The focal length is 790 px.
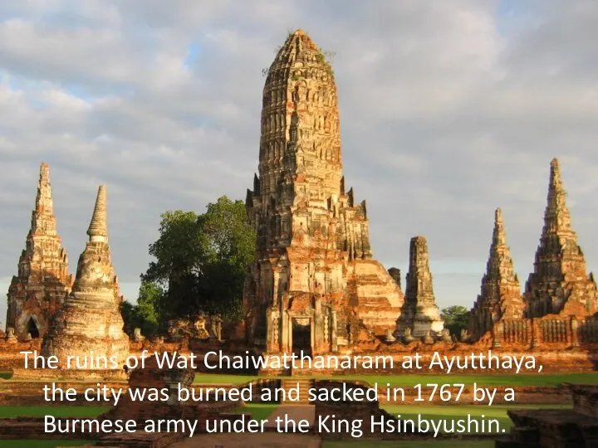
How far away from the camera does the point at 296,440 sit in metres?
13.6

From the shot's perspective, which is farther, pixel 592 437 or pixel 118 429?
pixel 118 429

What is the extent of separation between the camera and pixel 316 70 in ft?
185

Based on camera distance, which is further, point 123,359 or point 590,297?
point 590,297

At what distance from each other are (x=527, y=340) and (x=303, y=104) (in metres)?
24.9

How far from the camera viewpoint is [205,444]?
512 inches

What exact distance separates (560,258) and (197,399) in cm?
3555

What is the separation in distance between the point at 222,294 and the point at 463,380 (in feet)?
78.8

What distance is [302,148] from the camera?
37.8 m

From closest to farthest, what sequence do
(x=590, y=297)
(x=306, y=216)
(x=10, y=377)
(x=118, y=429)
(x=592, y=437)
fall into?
(x=592, y=437) → (x=118, y=429) → (x=10, y=377) → (x=306, y=216) → (x=590, y=297)

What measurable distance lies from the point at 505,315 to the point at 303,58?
23.1 metres

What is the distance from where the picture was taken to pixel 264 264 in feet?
119

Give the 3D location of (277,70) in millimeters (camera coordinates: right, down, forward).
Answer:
(-1515, -11020, 56781)

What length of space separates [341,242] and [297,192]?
17.8 m

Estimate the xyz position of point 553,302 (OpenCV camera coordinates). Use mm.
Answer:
(15573, 4802, 48562)

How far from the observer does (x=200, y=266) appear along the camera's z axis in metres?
50.7

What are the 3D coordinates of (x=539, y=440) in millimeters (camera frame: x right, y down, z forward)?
(3282, 2953, 10836)

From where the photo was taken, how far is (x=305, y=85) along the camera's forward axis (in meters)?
55.5

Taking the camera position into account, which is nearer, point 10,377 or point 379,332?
point 10,377

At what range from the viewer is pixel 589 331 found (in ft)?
122

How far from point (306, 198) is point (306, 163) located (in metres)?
2.12

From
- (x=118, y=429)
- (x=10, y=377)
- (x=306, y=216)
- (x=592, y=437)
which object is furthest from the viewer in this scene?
(x=306, y=216)

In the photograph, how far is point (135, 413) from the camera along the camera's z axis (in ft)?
47.8
